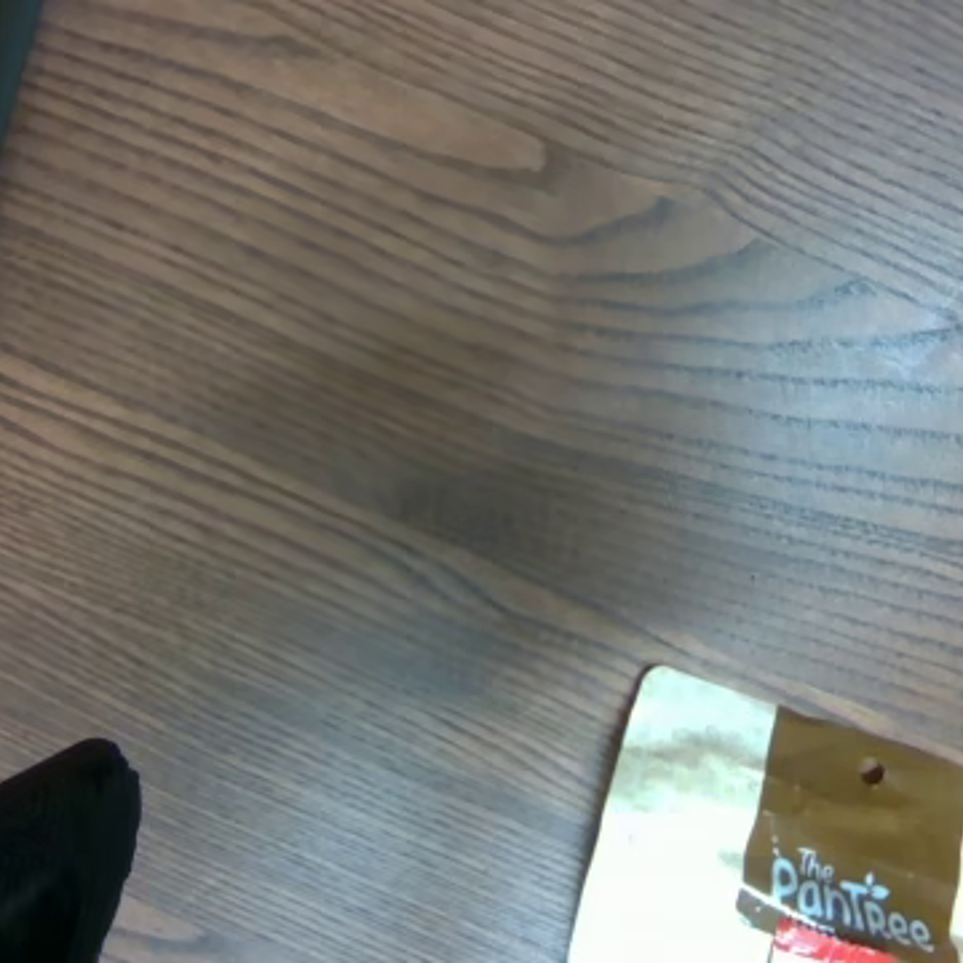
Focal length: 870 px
**On which side, left or right, of the fingers is the packet @ 806,843?
A: left
B: right**
B

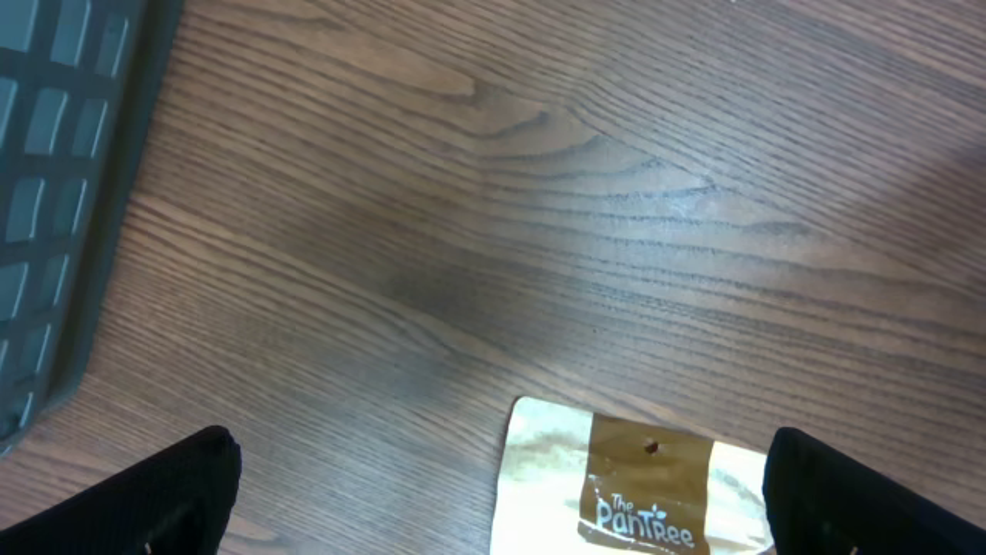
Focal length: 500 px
**On which side, left or right, of the fingers is the packet @ 618,484?
A: right
B: left**
A

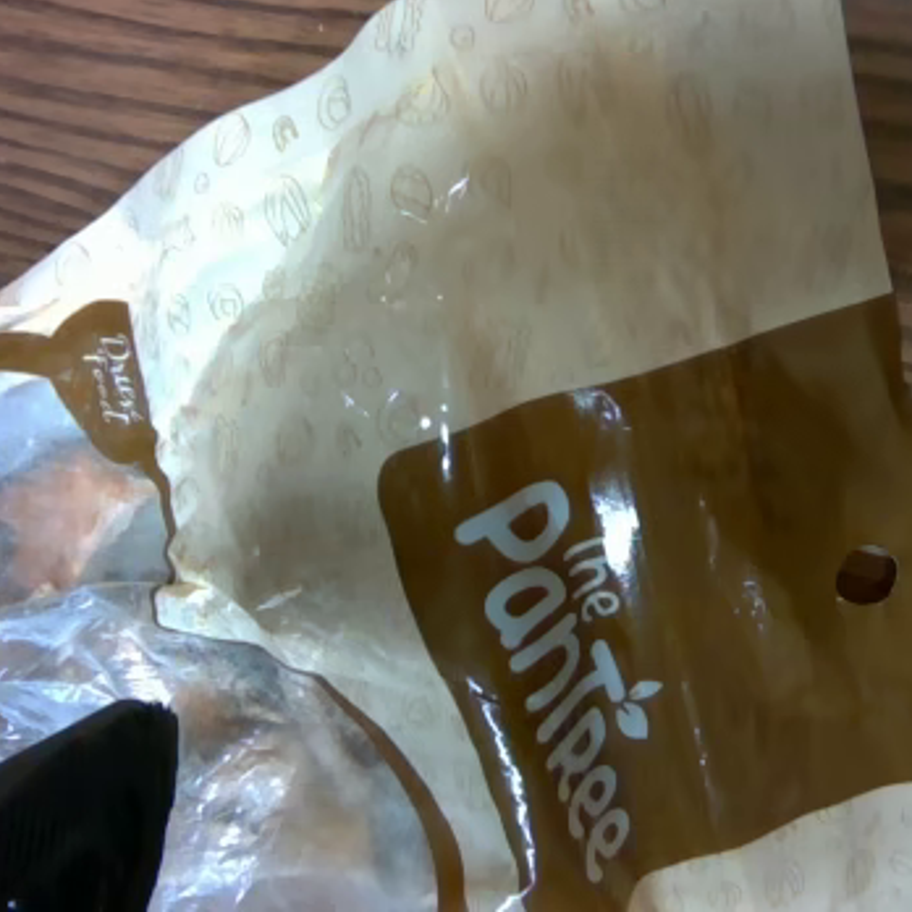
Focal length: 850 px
**On which side, left or right, of the fingers is the crinkly beige snack bag @ 404,465?
A: left
B: right**
A

